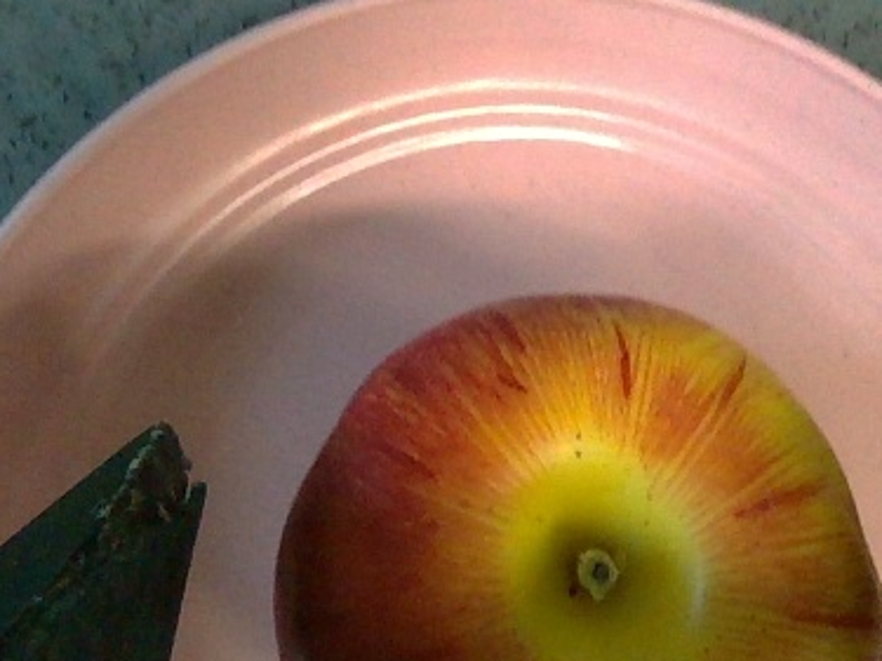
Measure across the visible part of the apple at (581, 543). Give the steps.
True size: about 6.3 cm
Edge pixels: (283, 543), (864, 543)
Apparent size = 864 - 283 = 581 px
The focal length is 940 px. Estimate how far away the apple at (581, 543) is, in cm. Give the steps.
Depth = focal length * true size / apparent size = 940 * 6.3 / 581 = 10.2 cm
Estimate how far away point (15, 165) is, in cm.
18.2
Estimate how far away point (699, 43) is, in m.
0.17
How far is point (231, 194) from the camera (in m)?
0.17
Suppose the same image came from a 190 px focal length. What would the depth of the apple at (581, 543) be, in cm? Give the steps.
Depth = focal length * true size / apparent size = 190 * 6.3 / 581 = 2.1 cm
